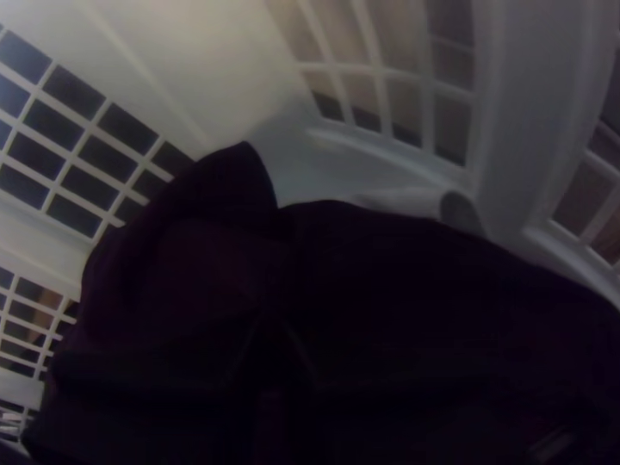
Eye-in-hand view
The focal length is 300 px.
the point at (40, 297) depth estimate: 14cm
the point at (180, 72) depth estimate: 13cm
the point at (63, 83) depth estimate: 10cm
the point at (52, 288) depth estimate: 14cm
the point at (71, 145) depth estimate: 12cm
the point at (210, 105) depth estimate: 15cm
